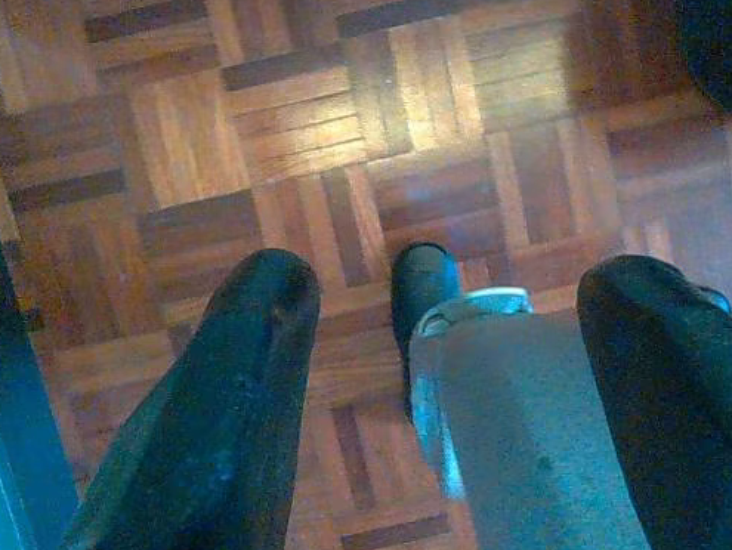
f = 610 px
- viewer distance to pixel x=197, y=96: 61.9 centimetres
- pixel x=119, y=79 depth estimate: 62.0 centimetres
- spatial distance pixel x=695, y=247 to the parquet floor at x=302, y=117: 44.0 centimetres
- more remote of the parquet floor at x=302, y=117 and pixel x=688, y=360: the parquet floor at x=302, y=117
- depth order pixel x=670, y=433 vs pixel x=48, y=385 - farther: pixel x=48, y=385
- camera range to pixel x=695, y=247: 62.7 centimetres
